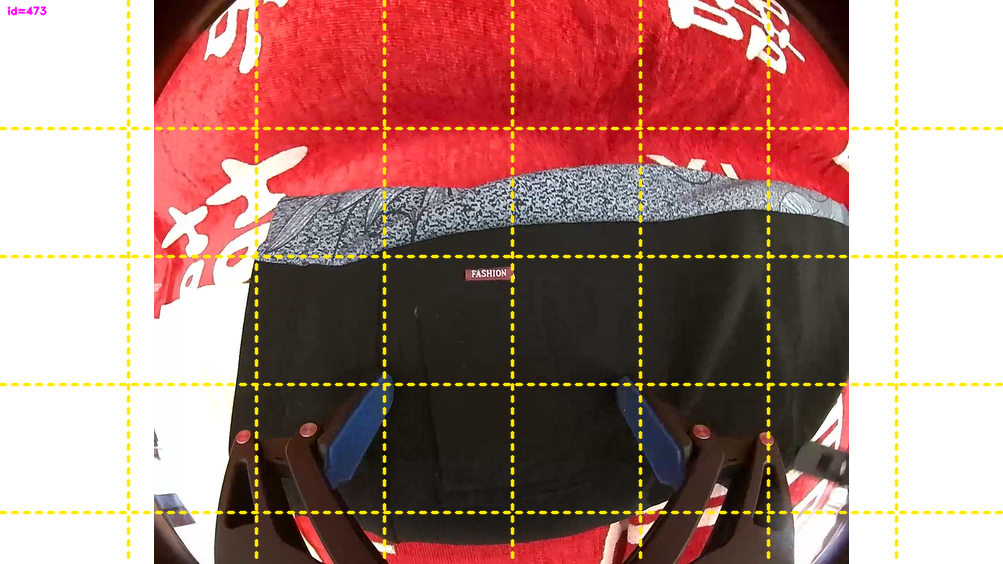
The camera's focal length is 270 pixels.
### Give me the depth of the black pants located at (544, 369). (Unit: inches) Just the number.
4.6

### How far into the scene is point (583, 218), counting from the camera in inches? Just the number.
5.3

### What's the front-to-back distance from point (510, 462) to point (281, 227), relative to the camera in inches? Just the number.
0.8

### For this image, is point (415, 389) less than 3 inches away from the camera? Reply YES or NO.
NO

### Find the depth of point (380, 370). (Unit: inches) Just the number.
4.6

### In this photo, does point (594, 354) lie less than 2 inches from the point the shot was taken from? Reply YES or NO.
NO

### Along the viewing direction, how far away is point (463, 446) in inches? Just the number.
4.2

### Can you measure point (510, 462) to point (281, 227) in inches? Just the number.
7.6

